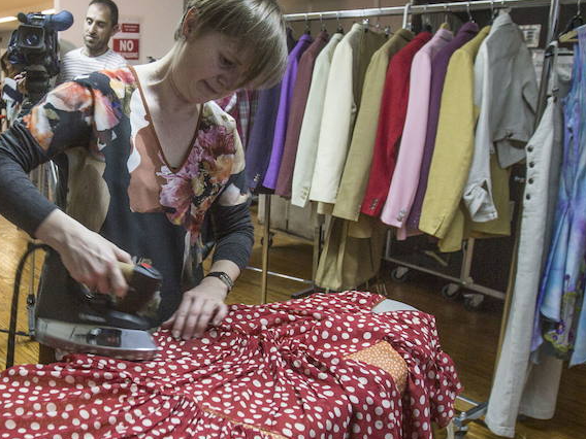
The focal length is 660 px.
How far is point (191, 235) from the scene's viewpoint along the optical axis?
1276 mm

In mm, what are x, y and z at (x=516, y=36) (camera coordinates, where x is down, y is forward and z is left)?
(-628, 2640, -741)

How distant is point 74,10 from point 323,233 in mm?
3524

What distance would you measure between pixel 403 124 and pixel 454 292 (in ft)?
5.64

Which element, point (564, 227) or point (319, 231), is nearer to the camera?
point (564, 227)

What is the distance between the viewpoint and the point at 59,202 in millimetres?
1216

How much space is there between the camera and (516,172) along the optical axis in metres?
3.62

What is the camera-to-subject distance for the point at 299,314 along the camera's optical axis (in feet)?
4.16

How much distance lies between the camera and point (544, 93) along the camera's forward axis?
2.55 m

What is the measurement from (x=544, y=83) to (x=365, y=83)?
64 cm

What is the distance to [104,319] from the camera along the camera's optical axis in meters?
1.00

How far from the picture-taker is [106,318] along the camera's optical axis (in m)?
1.00

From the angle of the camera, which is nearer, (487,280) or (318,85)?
(318,85)

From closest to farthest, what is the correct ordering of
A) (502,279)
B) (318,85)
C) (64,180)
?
(64,180) → (318,85) → (502,279)

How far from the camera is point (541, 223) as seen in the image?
246 cm

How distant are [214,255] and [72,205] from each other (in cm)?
33

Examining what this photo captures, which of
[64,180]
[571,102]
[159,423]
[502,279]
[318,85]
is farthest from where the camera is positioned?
[502,279]

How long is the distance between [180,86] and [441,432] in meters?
0.85

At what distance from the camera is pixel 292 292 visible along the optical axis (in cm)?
417

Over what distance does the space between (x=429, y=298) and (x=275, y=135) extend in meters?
1.61

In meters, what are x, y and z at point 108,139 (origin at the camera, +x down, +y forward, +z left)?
(-0.14, 1.11, 0.32)

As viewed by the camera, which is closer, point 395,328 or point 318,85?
point 395,328

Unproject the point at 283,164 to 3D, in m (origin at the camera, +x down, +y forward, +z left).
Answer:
(-0.25, 3.18, 0.07)
